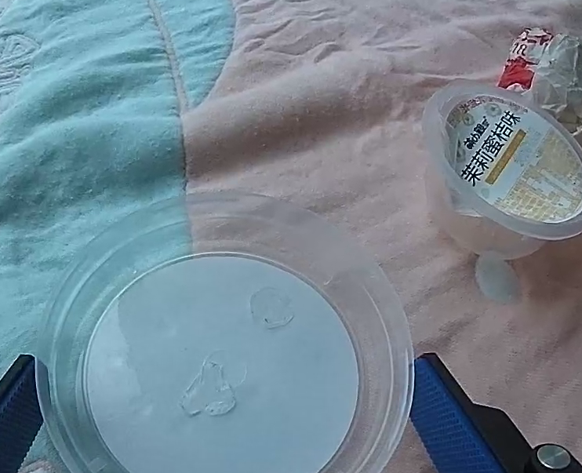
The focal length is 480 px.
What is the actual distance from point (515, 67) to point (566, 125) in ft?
0.12

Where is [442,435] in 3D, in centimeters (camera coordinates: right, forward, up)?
(3.5, 9.7, -4.3)

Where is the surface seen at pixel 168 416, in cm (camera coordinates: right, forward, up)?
(-3.1, 11.9, -4.8)

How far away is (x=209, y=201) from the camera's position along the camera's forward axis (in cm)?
16.1

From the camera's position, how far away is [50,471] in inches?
4.12

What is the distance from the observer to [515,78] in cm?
18.2

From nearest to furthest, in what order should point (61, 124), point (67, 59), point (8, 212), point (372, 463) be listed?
point (372, 463)
point (8, 212)
point (61, 124)
point (67, 59)

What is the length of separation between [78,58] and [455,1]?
0.773ft

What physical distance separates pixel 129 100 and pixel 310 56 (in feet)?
0.29

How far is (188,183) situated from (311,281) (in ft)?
0.18

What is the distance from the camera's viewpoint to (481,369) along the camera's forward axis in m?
0.14

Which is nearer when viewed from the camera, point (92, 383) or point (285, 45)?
point (92, 383)

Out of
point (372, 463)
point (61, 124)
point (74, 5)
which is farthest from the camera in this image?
point (74, 5)

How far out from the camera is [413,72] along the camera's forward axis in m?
0.22

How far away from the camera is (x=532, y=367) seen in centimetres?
14.0

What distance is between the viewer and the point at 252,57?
214 mm

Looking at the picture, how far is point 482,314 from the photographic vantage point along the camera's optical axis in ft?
0.49

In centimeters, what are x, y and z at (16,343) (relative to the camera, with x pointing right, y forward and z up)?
(-7.9, 12.2, -3.2)

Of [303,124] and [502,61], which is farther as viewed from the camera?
[502,61]

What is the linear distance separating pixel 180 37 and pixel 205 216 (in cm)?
11.3

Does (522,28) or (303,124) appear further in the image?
(522,28)

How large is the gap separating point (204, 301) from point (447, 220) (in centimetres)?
8.4

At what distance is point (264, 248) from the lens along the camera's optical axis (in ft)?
0.50
